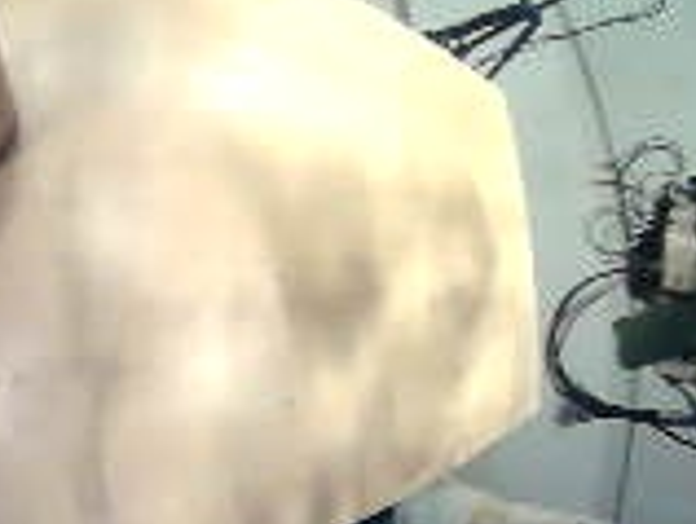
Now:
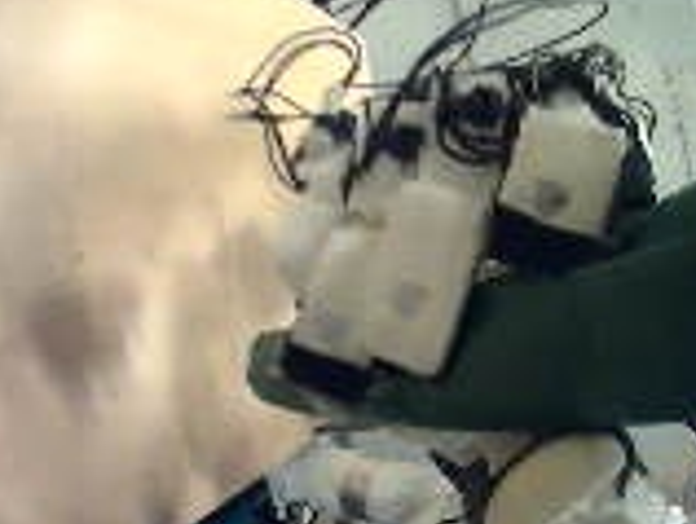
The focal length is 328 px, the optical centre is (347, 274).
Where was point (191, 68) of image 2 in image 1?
[375, 120]
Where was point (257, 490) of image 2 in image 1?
[386, 517]
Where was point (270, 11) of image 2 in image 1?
[431, 68]
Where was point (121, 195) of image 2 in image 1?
[321, 227]
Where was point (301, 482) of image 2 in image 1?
[430, 515]
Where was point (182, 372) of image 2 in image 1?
[353, 390]
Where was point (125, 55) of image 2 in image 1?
[323, 104]
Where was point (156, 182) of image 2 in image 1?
[349, 219]
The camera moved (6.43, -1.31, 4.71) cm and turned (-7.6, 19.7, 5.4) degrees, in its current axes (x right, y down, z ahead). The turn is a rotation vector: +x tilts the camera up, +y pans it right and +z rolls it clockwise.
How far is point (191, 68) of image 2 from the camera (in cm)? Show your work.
Match in image 1: (375, 120)
Lens distortion: too large to triangulate
Depth by eye: about 33.7 cm
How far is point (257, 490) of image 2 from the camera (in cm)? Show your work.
Match in image 1: (386, 517)
Lens distortion: too large to triangulate
Depth by eye: about 42.5 cm
